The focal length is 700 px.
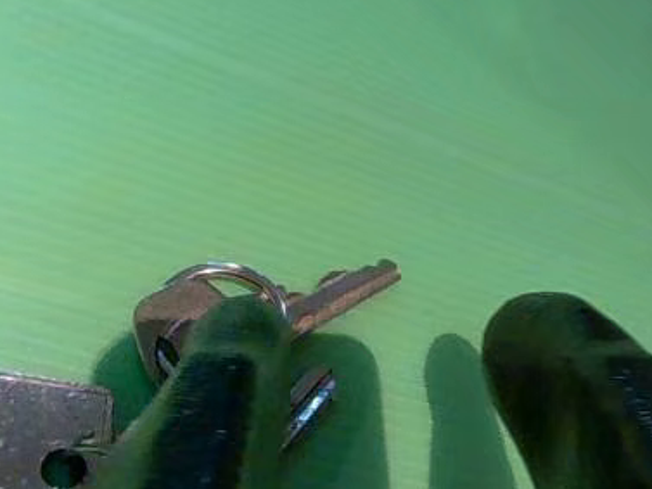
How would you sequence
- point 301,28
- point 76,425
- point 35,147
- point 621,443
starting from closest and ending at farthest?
1. point 621,443
2. point 76,425
3. point 35,147
4. point 301,28

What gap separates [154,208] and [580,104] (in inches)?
4.52

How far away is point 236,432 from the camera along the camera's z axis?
69 mm

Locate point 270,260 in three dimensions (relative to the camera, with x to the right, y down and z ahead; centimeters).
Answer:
(-1.0, 0.3, 12.4)

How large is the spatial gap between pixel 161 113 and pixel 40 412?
6.2cm

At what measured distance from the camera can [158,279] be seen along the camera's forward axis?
0.379 feet

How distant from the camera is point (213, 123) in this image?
13.5 cm

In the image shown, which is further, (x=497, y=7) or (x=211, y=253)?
(x=497, y=7)

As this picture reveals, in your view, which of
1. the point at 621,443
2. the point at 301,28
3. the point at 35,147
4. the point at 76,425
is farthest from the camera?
the point at 301,28

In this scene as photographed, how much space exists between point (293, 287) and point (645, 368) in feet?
0.209

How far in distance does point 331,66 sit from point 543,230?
5.9 cm

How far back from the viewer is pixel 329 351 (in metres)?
0.119

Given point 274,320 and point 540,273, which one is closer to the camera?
point 274,320

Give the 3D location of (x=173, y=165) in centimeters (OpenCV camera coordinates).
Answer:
(-2.7, -1.4, 12.7)

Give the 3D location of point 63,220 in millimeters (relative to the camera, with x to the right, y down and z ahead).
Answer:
(-43, -4, 115)

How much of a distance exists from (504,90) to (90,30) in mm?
95

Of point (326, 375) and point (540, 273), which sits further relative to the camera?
point (540, 273)

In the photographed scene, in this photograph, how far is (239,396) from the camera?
0.245 ft

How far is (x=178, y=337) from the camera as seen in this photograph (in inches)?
4.12

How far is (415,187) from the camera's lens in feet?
0.479

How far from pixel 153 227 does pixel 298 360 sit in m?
0.034

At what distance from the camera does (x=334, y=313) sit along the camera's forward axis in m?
0.120

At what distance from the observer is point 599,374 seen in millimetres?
73
